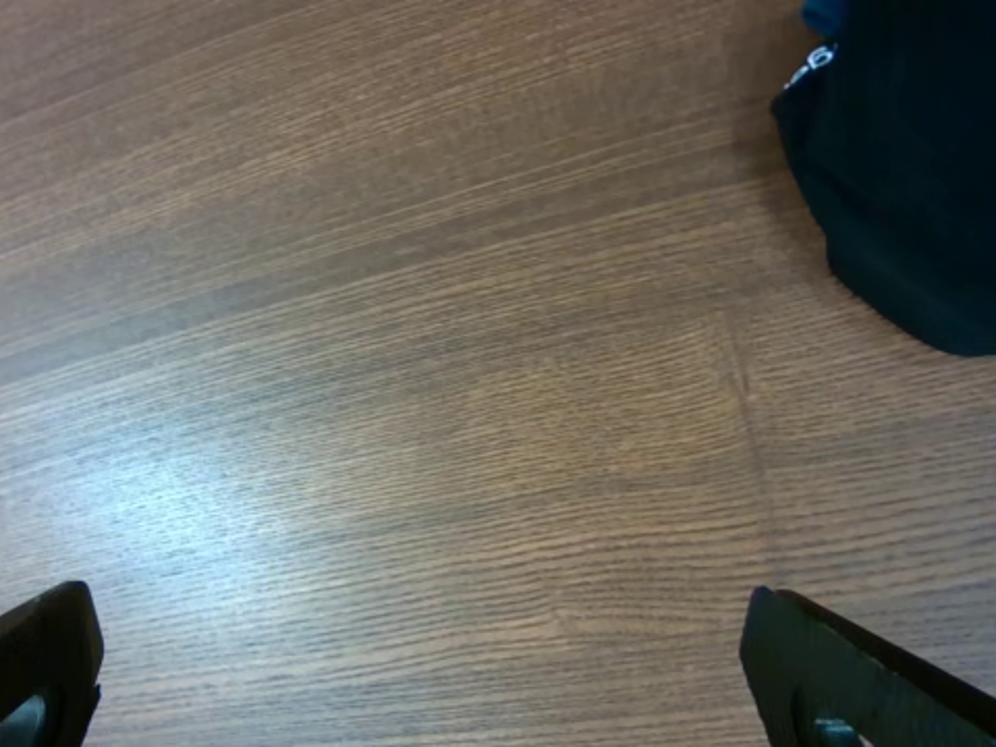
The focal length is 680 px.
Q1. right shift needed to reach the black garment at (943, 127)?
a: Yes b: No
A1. a: Yes

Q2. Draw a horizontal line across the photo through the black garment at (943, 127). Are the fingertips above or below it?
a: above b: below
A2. b: below

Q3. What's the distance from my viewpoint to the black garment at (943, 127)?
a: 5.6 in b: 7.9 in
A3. b: 7.9 in

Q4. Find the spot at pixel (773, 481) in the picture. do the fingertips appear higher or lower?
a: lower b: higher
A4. a: lower

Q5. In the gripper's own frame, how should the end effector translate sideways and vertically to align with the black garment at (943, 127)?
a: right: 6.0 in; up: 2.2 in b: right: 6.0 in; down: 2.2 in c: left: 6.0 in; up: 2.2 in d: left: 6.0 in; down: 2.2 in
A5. a: right: 6.0 in; up: 2.2 in

